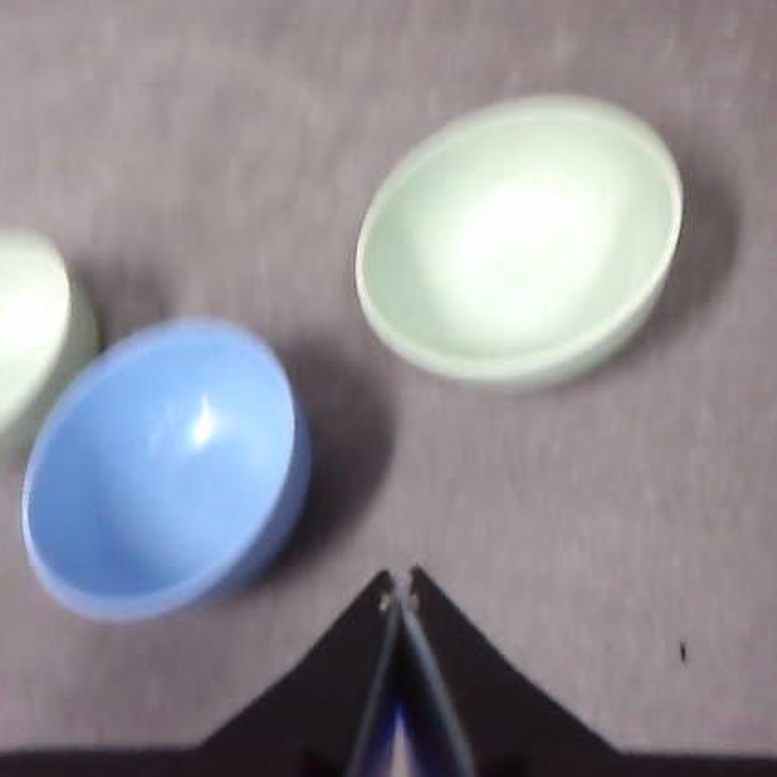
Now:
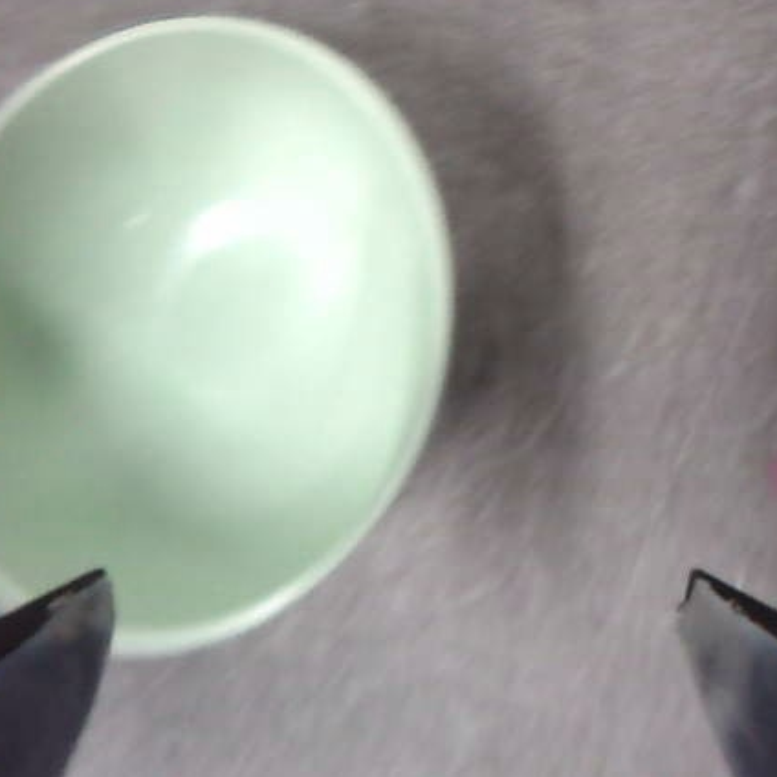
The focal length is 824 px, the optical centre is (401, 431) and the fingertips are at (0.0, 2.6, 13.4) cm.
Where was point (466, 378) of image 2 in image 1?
[667, 312]
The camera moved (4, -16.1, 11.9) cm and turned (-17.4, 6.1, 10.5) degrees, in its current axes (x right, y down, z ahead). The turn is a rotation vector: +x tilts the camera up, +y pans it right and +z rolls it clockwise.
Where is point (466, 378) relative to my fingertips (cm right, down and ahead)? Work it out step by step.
In image 1: (667, 312)
Lens distortion: small
Without the rotation = (667, 312) rotated by (17.4, -6.1, -10.5) degrees = (543, 0)
Disparity in y = 0 - 378 = -378 px
Pixels from centre = 0 - 431 = -431 px
Depth = (focal length * move down - pixels from centre * move ahead) / disparity = (824 * (-16.1) - (-431) * 11.9) / (-378) = (-13266.4 - (-5128.9)) / (-378) = -8137.5 / (-378) = 21.5 cm
Right of the camera = (x - centre x) * depth / focal length = (466 - 401) * 21.5 / 824 = 1.7 cm
Down from the camera = (y - centre y) * depth / focal length = (378 - 431) * 21.5 / 824 = -1.4 cm
Offset = (right, down, depth) - fingertips = (1.7, -1.4, 21.5) - (0.0, 2.6, 13.4) = (1.7, -4.0, 8.1) cm
Would closing now pinch that exact spot? no
